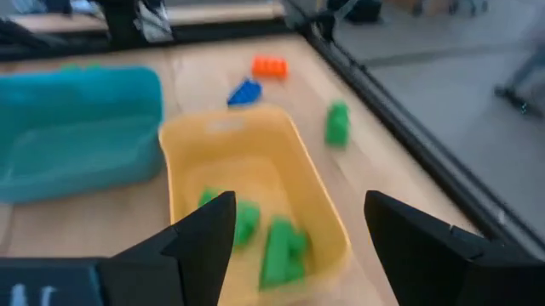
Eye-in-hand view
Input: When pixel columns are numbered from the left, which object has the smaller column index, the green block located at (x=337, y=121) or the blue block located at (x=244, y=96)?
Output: the blue block
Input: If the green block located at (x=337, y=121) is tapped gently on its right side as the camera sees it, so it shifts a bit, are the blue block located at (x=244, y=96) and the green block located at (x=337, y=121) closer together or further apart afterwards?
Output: closer together
